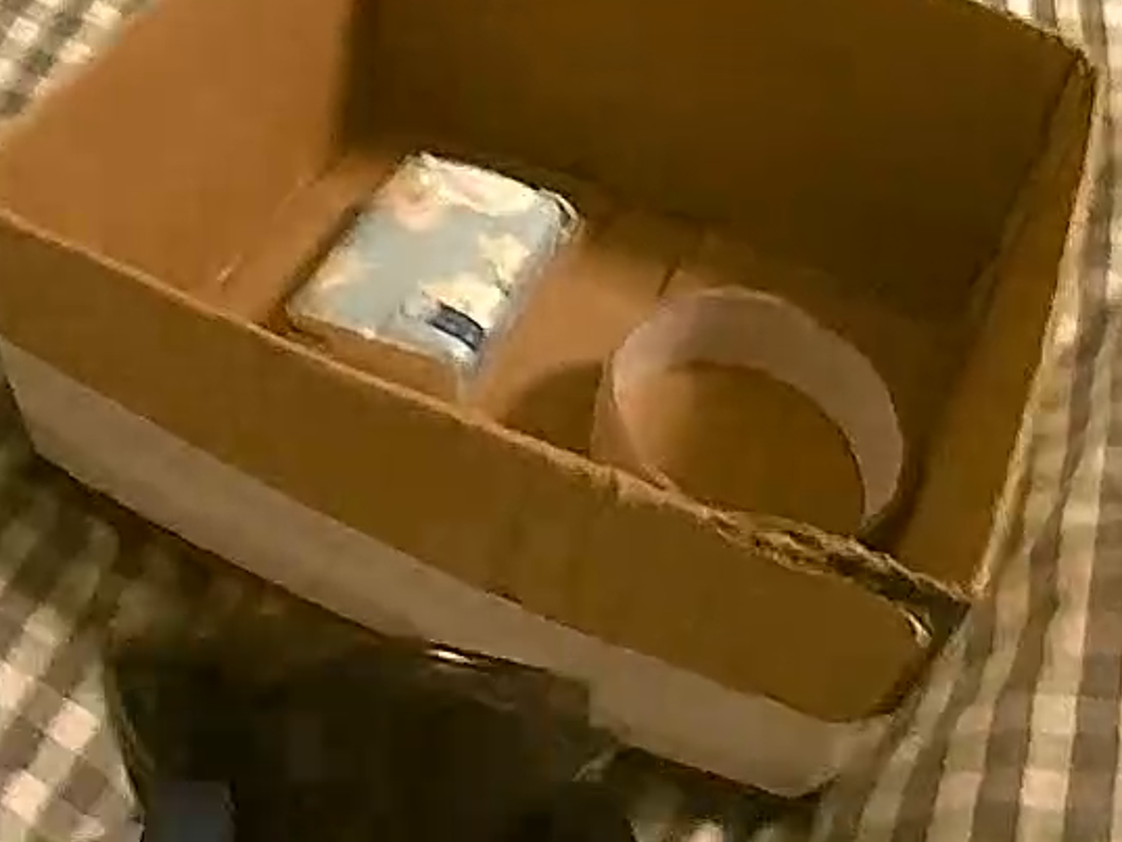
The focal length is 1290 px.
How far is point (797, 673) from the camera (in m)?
0.235
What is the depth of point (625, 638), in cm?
25.1
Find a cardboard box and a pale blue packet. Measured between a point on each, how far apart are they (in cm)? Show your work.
Cardboard box: at (788, 118), depth ≈ 35.8 cm
Pale blue packet: at (441, 260), depth ≈ 35.7 cm
Difference in the image plane ≈ 11.3 cm
Depth difference = 35.8 - 35.7 = 0.1 cm
Straight-line distance = √(difference in the image plane² + depth difference²) = √(11.3² + 0.1²) = 11.3 cm
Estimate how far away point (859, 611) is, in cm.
21.2
